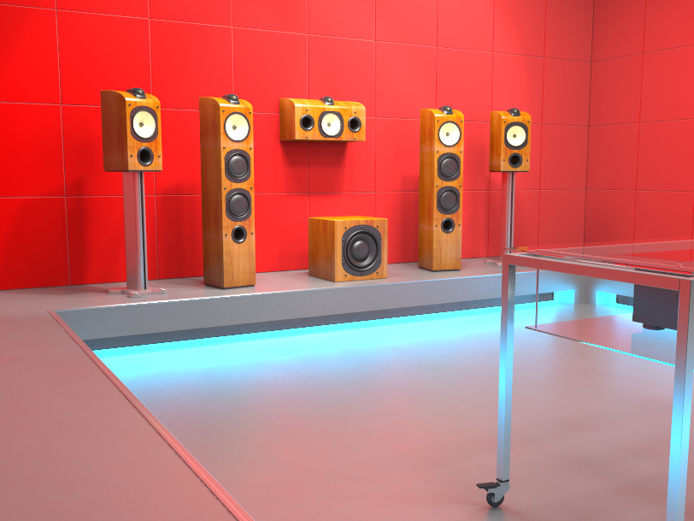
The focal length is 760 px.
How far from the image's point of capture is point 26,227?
413 cm

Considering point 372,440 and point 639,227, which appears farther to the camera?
point 639,227

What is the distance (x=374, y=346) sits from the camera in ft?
12.7

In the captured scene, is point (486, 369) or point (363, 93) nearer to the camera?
point (486, 369)

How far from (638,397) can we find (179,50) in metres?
3.13

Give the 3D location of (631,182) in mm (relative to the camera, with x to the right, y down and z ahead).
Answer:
(2153, -588, 5750)

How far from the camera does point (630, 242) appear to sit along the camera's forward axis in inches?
82.1

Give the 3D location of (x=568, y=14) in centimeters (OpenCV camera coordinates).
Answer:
(171, -189, 587)

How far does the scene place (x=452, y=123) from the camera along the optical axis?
4.80m

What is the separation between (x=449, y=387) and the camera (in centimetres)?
313

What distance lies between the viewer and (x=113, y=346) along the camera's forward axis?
384 centimetres

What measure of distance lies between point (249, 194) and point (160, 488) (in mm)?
2785

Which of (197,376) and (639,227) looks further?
(639,227)

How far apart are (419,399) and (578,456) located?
2.44ft

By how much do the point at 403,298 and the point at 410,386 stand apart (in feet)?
4.34

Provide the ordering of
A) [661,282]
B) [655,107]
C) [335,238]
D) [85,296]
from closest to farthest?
[661,282] < [85,296] < [335,238] < [655,107]

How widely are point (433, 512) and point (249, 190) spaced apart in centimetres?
255

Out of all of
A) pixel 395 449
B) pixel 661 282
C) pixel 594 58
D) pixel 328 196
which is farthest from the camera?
pixel 594 58

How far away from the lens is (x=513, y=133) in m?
5.05

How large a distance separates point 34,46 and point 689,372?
3.74 m

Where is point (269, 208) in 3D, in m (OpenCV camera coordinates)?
(-0.49, -0.33, 4.82)

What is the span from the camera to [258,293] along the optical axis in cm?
400

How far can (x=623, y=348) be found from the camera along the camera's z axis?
1.74 meters
